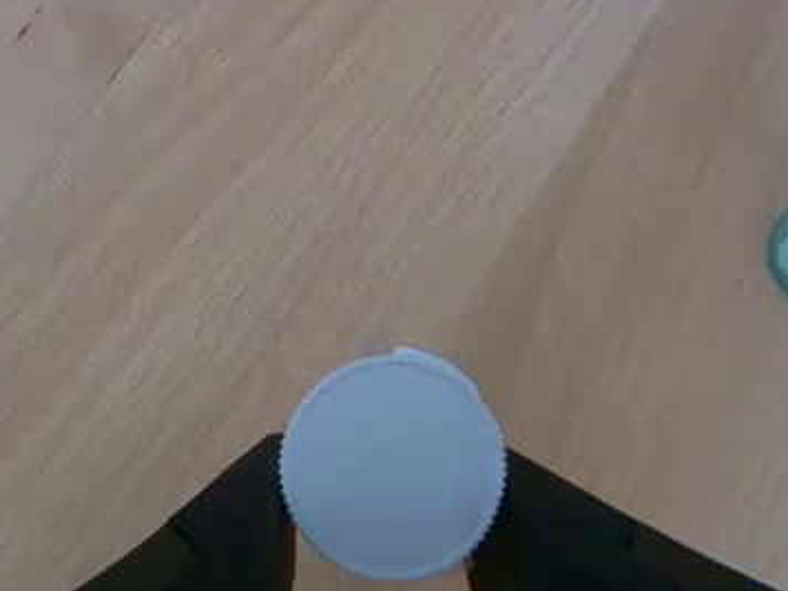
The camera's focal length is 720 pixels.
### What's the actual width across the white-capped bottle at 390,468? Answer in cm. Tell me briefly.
The white-capped bottle at 390,468 is approximately 3 centimeters in width.

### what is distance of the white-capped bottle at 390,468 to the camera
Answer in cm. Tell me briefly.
The distance between the lens and the white-capped bottle at 390,468 is 9 centimeters.

